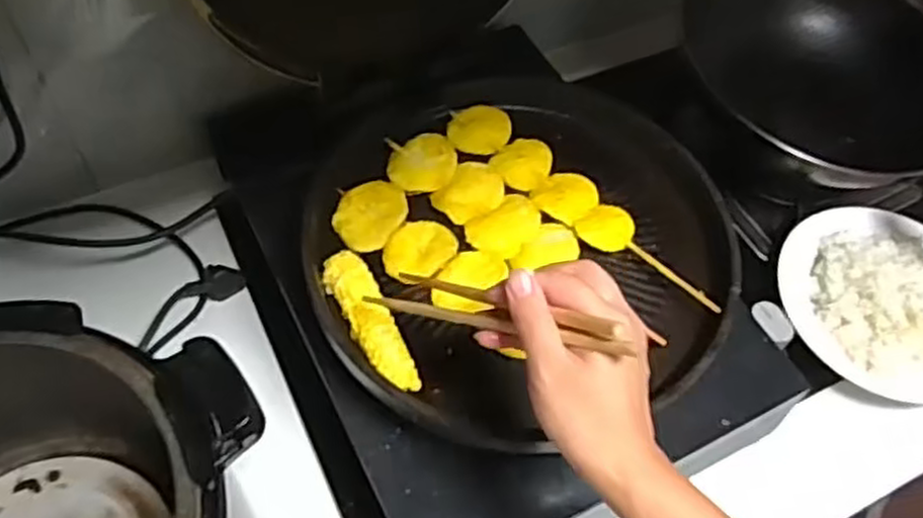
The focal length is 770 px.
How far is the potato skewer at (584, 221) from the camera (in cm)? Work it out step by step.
Edge pixels: (452, 111), (722, 312)
Physical span ~ 27.7 cm
Apparent span = sqrt((722 - 452)**2 + (312 - 111)**2) = 337 px
Depth = focal length * physical span / apparent span = 770 * 27.7 / 337 = 63.3 cm
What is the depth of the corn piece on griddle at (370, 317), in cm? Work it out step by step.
Edge pixels: (332, 254), (413, 392)
Physical span ~ 11.8 cm
Apparent span = sqrt((413 - 332)**2 + (392 - 254)**2) = 160 px
Depth = focal length * physical span / apparent span = 770 * 11.8 / 160 = 56.8 cm
